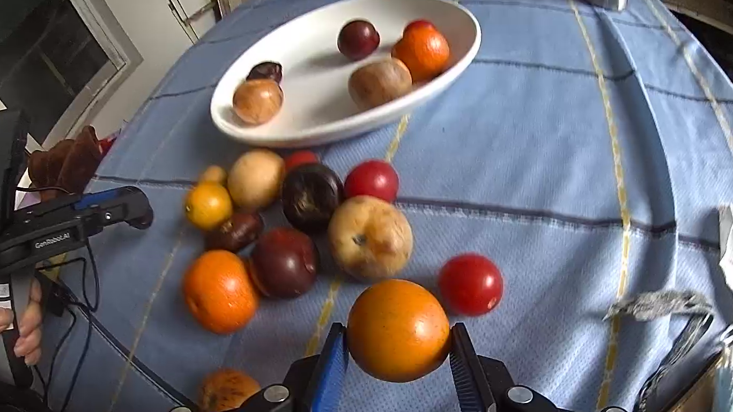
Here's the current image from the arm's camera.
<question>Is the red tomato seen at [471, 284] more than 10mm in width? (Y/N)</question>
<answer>Y</answer>
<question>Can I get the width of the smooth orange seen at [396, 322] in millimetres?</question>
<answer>approx. 35mm</answer>
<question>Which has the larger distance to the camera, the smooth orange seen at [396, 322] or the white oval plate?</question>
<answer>the white oval plate</answer>
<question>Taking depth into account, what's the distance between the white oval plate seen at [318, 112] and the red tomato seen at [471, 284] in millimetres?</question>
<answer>approx. 192mm</answer>
